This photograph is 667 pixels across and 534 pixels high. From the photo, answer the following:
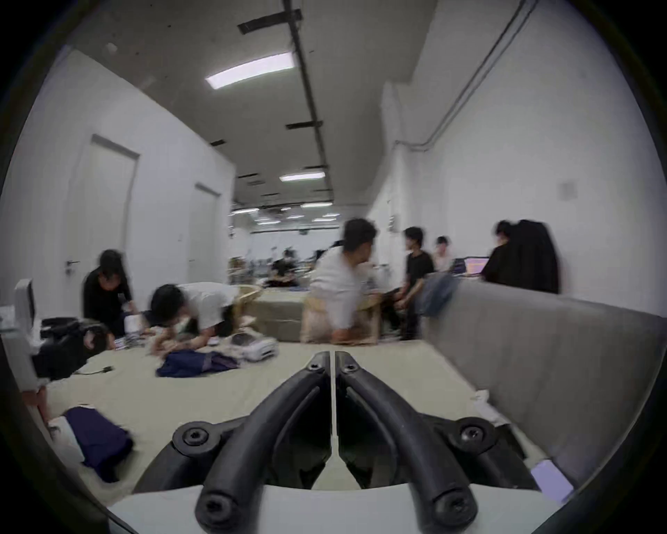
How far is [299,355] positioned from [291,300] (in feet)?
4.20

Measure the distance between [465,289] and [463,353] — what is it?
10.09 inches

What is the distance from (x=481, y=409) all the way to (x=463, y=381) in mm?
193

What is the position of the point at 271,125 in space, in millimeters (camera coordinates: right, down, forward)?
(-1867, -4296, 4799)

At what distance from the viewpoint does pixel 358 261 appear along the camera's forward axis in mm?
1172

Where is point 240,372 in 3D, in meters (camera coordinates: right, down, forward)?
(-0.400, 0.449, 0.715)

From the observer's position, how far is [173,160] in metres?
1.92

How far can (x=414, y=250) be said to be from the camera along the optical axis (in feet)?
6.76

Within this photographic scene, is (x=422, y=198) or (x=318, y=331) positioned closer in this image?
(x=318, y=331)

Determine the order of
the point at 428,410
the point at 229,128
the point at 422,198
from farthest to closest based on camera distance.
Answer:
1. the point at 229,128
2. the point at 422,198
3. the point at 428,410

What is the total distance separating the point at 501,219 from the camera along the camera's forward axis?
1.64 m

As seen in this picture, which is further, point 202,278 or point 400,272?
point 400,272

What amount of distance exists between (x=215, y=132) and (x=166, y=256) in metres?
5.05

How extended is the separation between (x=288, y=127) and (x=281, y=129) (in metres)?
0.25

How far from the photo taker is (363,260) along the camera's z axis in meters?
1.18

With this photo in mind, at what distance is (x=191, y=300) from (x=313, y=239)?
6287mm

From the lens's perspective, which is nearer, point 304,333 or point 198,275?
point 304,333

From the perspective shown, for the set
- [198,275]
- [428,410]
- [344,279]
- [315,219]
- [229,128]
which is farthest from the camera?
[315,219]

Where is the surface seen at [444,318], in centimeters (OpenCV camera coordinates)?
(51.7, 23.8, 81.4)

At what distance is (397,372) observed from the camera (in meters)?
0.72

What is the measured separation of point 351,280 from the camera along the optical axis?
1.12 meters

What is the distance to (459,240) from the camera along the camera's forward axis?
2622mm

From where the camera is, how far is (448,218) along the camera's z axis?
2.94 metres
